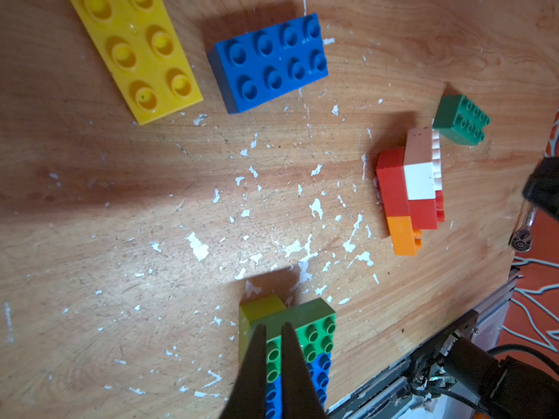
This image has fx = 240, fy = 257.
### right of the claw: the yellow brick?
no

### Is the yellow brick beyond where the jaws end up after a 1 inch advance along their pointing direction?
yes

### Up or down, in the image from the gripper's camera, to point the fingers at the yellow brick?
up

